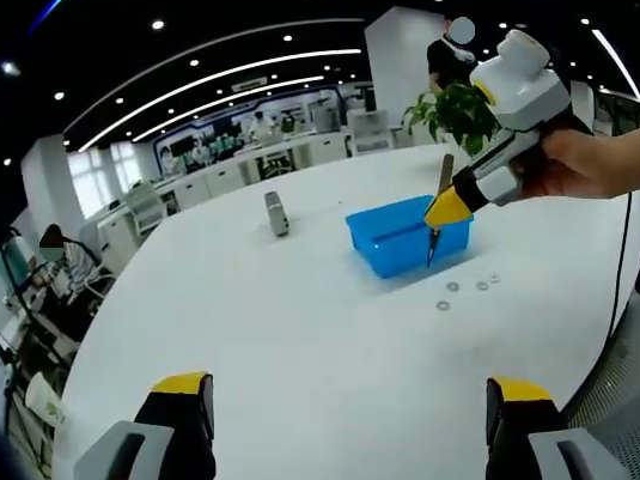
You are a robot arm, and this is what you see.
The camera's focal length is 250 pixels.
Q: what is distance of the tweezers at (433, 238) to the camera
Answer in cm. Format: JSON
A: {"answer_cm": 23.7}
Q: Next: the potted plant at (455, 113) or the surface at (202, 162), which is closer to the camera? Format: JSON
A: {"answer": "potted plant at (455, 113)"}
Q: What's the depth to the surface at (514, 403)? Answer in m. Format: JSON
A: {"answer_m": 0.055}
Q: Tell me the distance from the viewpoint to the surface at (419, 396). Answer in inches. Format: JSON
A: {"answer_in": 6.8}
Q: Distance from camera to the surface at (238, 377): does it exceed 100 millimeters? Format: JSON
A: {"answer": true}
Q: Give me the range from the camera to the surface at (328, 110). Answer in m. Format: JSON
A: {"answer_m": 3.069}
